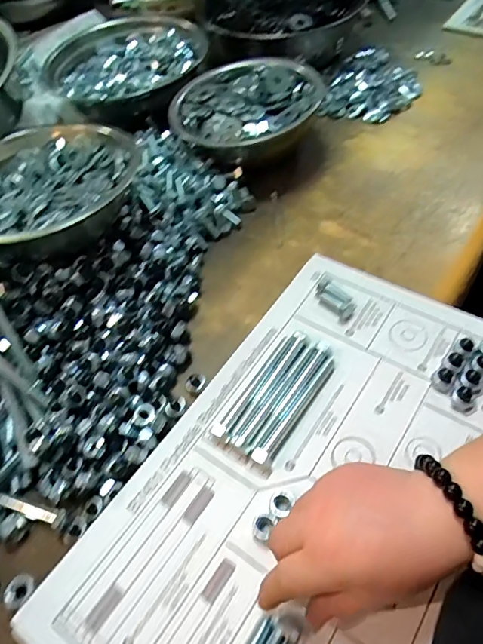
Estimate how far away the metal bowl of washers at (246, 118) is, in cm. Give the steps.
Opposite edges: (168, 125), (325, 86)
Physical size ≈ 19.4 cm
Apparent size = sqrt((325 - 168)^2 + (125 - 86)^2) = 162 px
Focal length ≈ 470 px
Distance from the camera = focal length * physical size / apparent size = 470 * 19.4 / 162 = 56.3 cm
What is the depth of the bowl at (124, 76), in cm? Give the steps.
Opposite edges: (56, 95), (199, 27)
Physical size ≈ 22.0 cm
Apparent size = sqrt((199 - 56)^2 + (95 - 27)^2) = 158 px
Distance from the camera = focal length * physical size / apparent size = 470 * 22.0 / 158 = 65.4 cm
